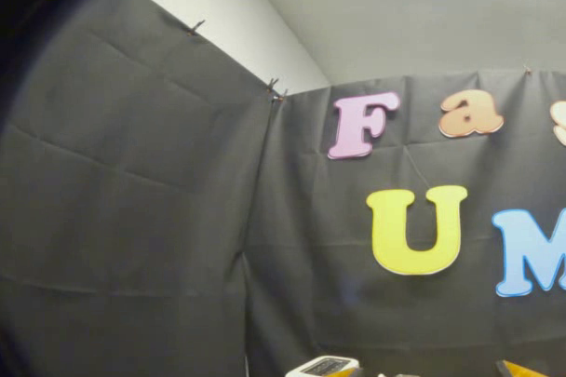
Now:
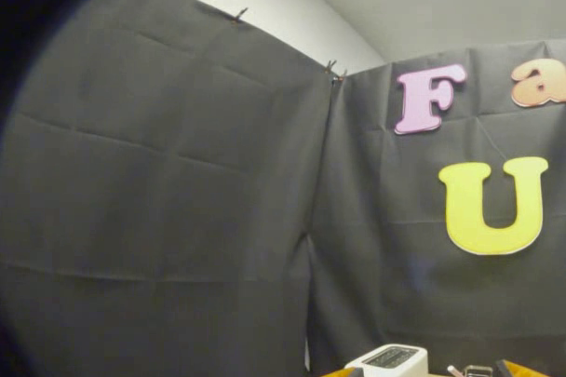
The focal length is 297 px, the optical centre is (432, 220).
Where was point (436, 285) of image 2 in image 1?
[363, 302]
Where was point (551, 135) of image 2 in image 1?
[473, 164]
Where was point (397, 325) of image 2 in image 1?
[329, 338]
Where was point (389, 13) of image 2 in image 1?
[336, 31]
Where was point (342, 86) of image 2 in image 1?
[281, 106]
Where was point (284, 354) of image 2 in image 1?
[224, 365]
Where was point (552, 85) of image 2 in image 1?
[478, 116]
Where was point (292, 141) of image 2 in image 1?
[231, 160]
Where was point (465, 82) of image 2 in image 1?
[398, 110]
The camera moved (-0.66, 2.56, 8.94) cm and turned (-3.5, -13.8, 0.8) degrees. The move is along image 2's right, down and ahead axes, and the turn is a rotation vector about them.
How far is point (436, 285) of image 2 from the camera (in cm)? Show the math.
Same point in image 1: (363, 302)
Lens distortion: too large to triangulate
Estimated depth ≈ 97.7 cm
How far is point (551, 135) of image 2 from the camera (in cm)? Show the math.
Same point in image 1: (473, 164)
Lens distortion: too large to triangulate
Estimated depth ≈ 95.1 cm
